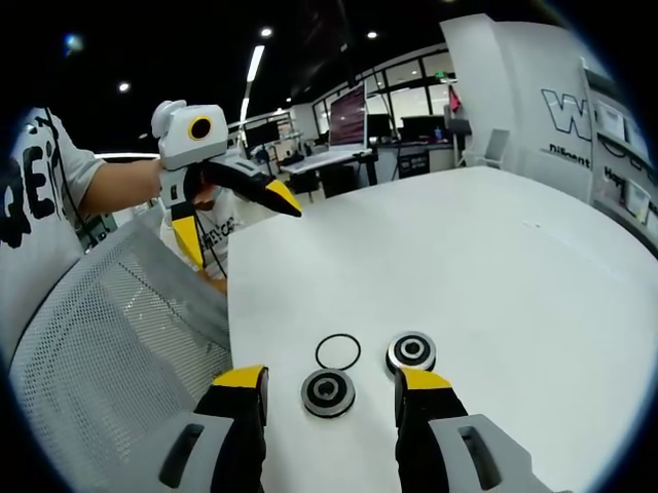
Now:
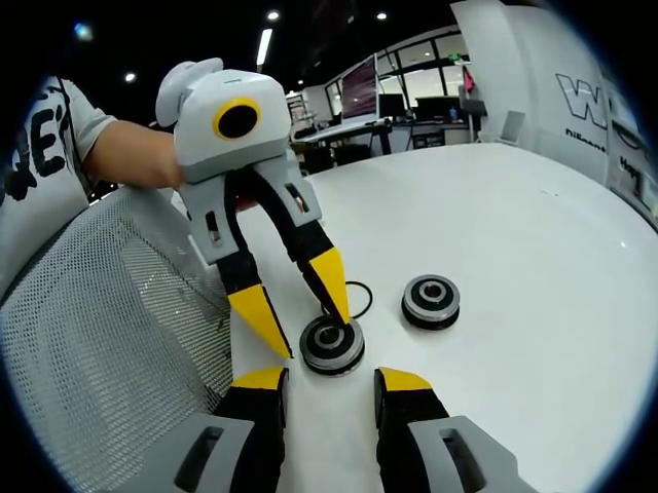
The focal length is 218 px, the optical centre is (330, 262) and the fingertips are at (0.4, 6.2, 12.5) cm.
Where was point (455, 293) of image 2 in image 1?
[432, 347]
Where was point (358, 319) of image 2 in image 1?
[347, 371]
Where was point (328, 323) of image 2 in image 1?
[324, 377]
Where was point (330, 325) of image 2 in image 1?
[326, 378]
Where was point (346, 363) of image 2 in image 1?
[341, 409]
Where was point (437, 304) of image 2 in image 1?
[416, 360]
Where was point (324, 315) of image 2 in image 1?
[320, 369]
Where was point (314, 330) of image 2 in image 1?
[313, 382]
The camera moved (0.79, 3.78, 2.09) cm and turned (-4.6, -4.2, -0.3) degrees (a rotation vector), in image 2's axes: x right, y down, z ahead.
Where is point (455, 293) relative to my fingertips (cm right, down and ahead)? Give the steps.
In image 1: (432, 347)
Lens distortion: too large to triangulate
Depth by eye ≈ 13.6 cm
Right of the camera ≈ 8.9 cm
Down from the camera ≈ 2.1 cm
From the fingertips = (right, down, depth) - fingertips = (8.9, 2.1, 13.6) - (0.4, 6.2, 12.5) = (8.5, -4.1, 1.1) cm
Between the fingers? no
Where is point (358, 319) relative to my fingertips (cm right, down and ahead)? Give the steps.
In image 1: (347, 371)
Lens distortion: too large to triangulate
Depth by eye ≈ 16.2 cm
Right of the camera ≈ 2.1 cm
Down from the camera ≈ 4.4 cm
From the fingertips = (right, down, depth) - fingertips = (2.1, 4.4, 16.2) - (0.4, 6.2, 12.5) = (1.7, -1.8, 3.7) cm
Between the fingers? no
